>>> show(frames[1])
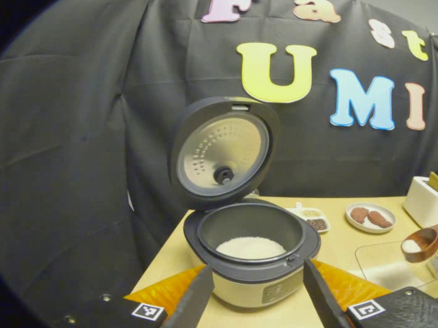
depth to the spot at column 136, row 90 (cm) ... 82.8
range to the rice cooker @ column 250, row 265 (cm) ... 28.2
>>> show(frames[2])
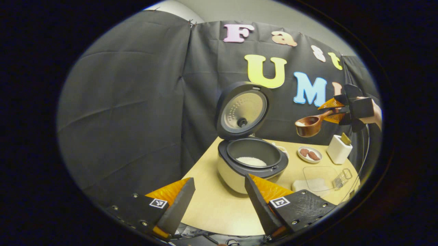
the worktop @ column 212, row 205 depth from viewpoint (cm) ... 30.5
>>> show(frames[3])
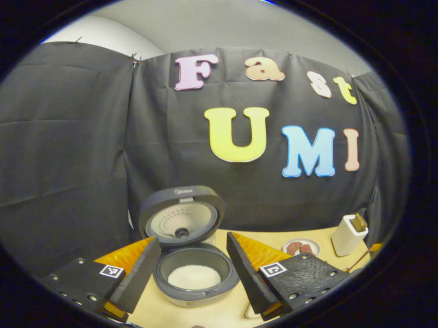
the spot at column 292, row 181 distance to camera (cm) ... 75.3
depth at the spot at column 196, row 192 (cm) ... 32.2
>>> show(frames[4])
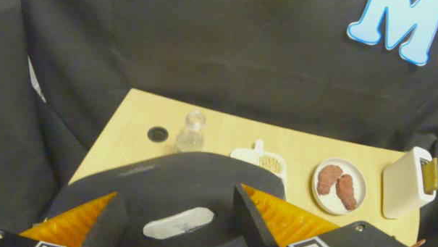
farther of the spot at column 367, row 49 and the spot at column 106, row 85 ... spot at column 106, row 85
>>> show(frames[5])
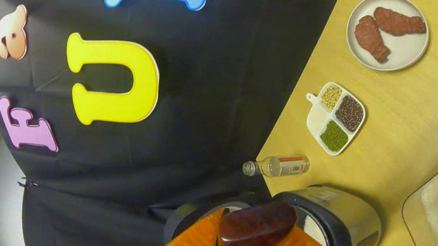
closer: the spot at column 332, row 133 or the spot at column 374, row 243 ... spot at column 374, row 243
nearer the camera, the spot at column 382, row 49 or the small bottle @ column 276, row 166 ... spot at column 382, row 49
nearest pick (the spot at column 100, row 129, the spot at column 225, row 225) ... spot at column 225, row 225
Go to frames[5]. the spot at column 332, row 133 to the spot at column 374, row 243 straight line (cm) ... 32.7
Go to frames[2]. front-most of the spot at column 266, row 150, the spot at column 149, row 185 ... spot at column 266, row 150
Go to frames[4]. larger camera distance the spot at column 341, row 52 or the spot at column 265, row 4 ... spot at column 341, row 52
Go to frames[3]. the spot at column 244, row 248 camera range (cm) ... 10.9
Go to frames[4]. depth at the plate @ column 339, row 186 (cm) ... 61.8
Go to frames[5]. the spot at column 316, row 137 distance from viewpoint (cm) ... 50.9
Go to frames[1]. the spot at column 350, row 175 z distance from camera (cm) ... 79.1
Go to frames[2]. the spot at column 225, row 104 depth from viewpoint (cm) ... 36.9
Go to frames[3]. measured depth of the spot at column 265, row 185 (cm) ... 76.9
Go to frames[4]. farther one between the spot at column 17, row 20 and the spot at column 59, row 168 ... spot at column 59, row 168
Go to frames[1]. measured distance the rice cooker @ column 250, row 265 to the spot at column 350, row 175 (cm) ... 78.5
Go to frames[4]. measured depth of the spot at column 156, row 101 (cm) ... 72.7
